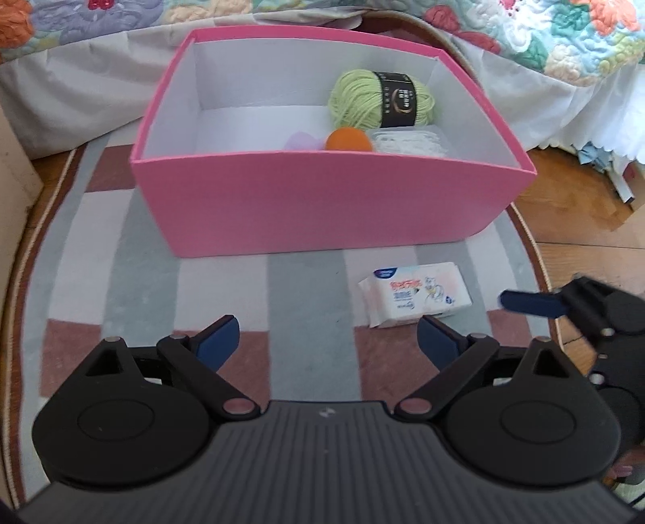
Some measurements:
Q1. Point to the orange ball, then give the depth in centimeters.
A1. (349, 140), 24 centimeters

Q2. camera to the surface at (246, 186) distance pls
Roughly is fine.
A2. That's 16 centimeters.

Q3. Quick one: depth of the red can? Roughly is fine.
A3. This image doesn't seem to have a red can in it.

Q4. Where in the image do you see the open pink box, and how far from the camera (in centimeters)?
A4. (322, 209), 20 centimeters

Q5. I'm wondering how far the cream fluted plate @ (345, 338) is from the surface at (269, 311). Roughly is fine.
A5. I can't find the cream fluted plate in this picture.

